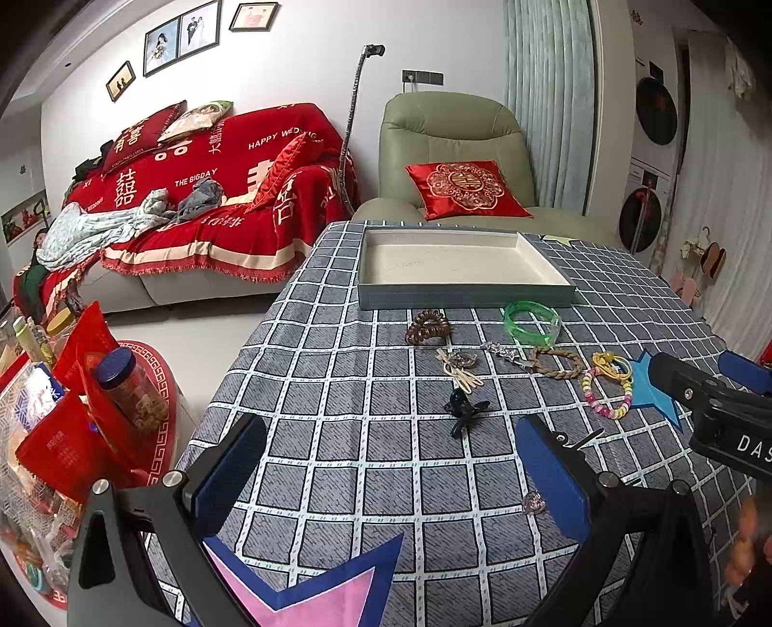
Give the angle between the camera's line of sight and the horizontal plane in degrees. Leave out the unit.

35

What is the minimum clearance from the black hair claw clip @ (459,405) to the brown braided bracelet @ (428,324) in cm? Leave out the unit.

7

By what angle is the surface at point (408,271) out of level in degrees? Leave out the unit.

1

